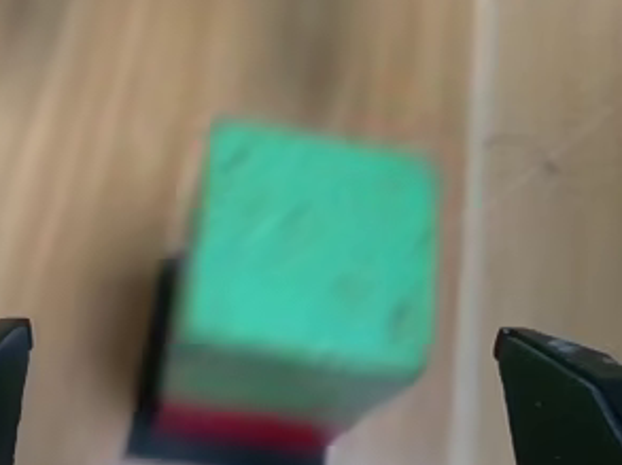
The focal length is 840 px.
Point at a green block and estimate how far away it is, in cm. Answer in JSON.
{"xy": [306, 289], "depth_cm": 14.0}
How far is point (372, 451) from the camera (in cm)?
20.5
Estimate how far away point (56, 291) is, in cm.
21.1
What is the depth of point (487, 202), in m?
0.23
